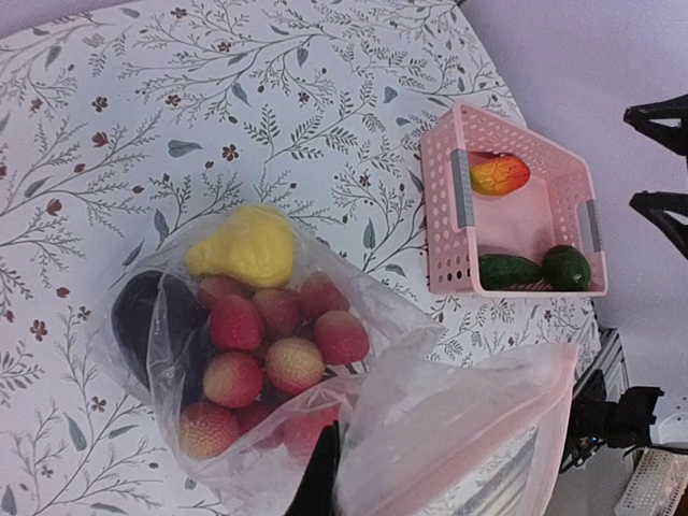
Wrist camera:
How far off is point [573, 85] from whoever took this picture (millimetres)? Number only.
486
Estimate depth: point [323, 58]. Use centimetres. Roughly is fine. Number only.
39
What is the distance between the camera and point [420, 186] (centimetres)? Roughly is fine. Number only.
41
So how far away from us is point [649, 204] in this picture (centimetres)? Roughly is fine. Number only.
17
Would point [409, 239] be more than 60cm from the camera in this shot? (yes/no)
no
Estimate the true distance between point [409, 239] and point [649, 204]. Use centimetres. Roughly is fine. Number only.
25
